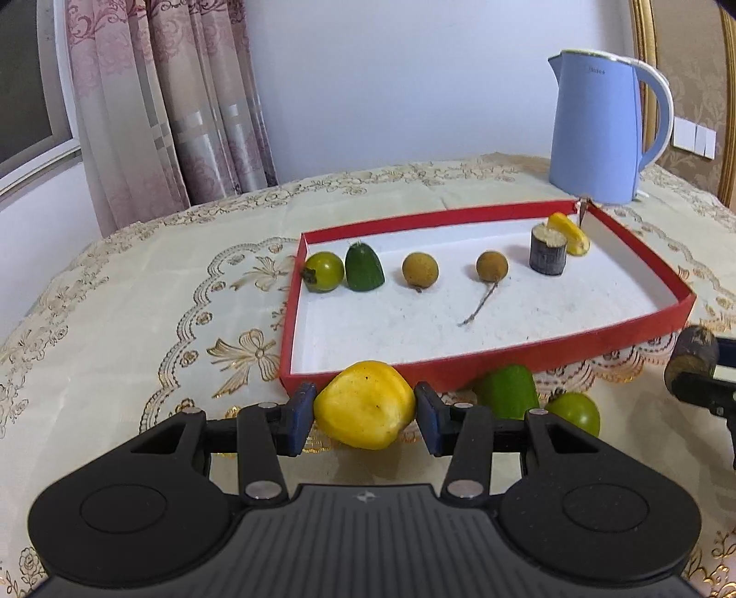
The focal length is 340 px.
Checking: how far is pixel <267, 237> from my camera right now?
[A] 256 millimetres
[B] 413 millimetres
[B] 413 millimetres
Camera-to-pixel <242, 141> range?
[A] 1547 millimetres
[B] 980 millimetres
[B] 980 millimetres
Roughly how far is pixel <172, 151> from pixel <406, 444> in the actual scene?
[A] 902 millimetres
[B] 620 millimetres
[A] 902 millimetres
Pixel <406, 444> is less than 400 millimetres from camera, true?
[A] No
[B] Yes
[B] Yes
